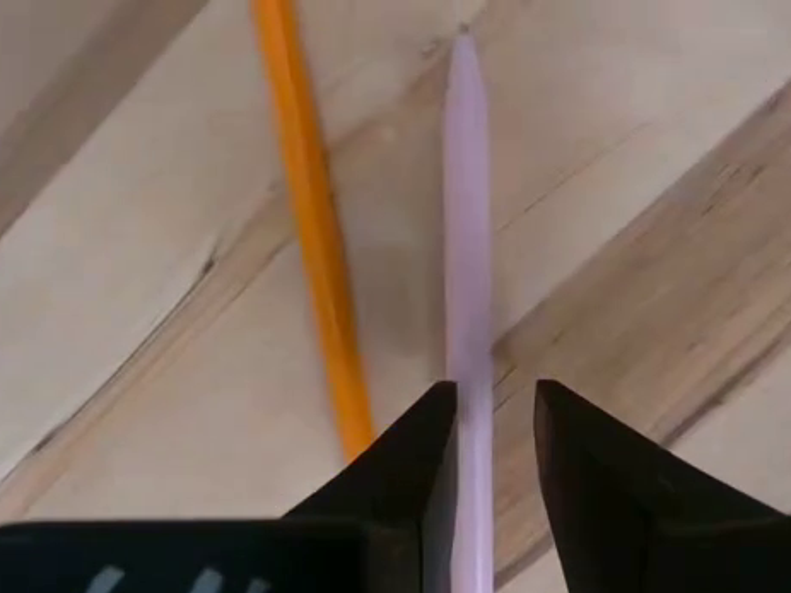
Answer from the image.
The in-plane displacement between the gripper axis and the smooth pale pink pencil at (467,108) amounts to 0.3 inches to the left and 2.1 inches up.
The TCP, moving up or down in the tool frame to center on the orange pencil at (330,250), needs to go 1.1 inches up.
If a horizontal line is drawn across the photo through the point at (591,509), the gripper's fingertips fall above it.
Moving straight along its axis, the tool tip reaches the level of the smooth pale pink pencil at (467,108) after 0.8 inches.
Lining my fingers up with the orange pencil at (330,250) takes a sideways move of 1.4 inches to the left.
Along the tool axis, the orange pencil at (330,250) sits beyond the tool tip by 0.6 inches.
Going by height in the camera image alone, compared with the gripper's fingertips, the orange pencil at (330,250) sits higher.
